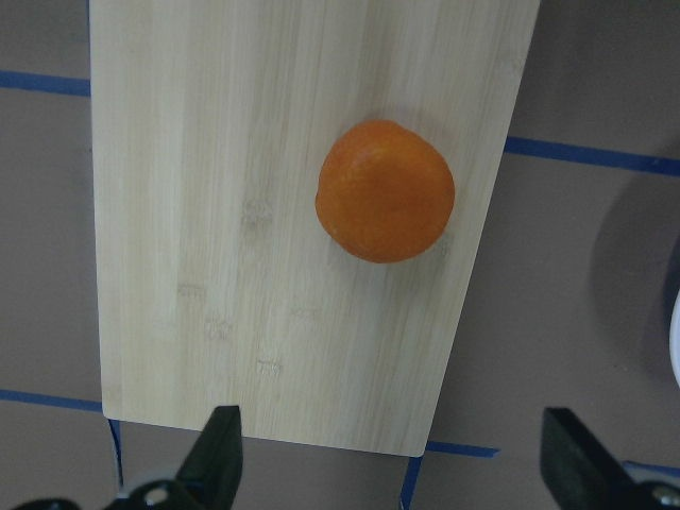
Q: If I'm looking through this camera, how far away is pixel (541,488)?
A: about 0.40 m
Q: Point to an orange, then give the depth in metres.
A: (385,192), 0.24 m
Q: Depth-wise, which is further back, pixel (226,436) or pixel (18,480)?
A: pixel (18,480)
